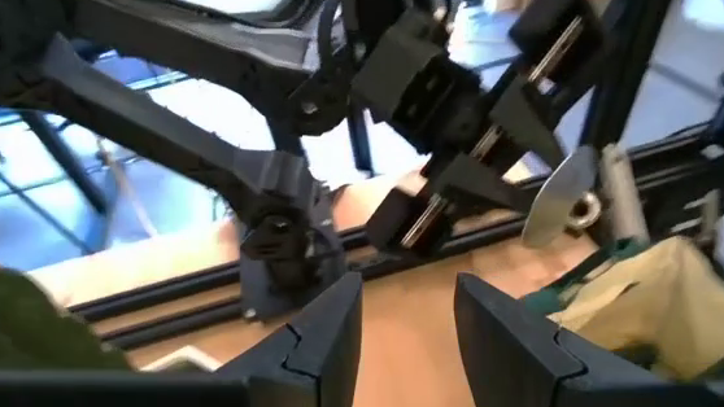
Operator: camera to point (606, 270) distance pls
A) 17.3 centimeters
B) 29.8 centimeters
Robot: B)
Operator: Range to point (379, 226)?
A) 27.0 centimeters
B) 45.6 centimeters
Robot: A)
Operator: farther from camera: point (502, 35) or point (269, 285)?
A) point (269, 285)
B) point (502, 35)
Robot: B)
